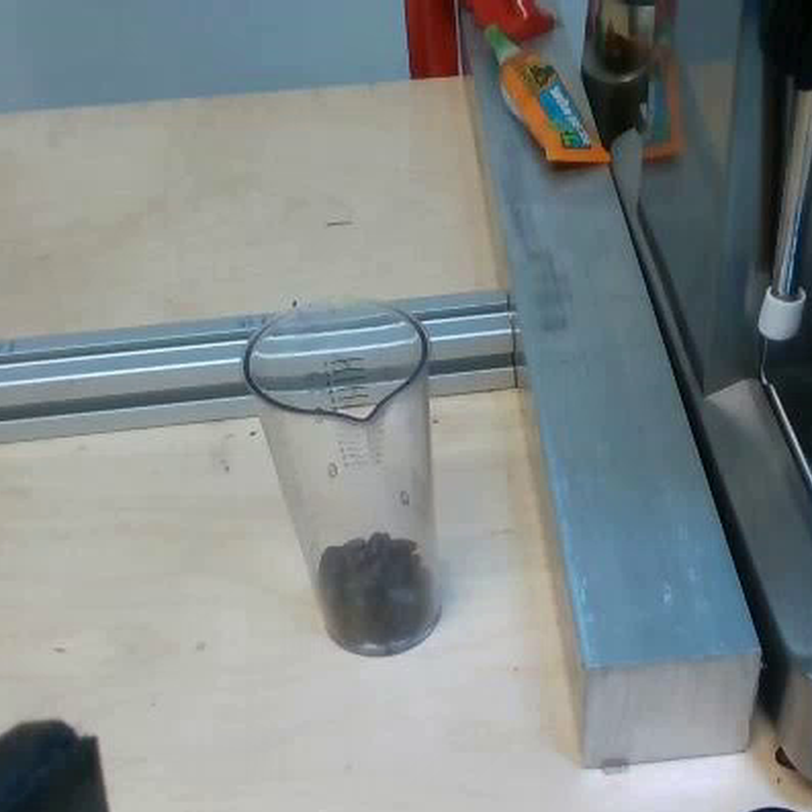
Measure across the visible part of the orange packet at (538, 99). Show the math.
Physical span ~ 2.4 cm
Edge pixels: (516, 114), (563, 85)
Apparent span = sqrt((563 - 516)**2 + (114 - 85)**2) = 55 px
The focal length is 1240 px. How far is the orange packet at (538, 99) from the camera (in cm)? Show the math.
Distance from the camera = focal length * physical span / apparent span = 1240 * 2.4 / 55 = 54.1 cm
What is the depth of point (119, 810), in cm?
37.7
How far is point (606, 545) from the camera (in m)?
0.38
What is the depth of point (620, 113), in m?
0.57
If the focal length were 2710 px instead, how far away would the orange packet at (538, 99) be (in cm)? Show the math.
Distance from the camera = focal length * physical span / apparent span = 2710 * 2.4 / 55 = 118.3 cm
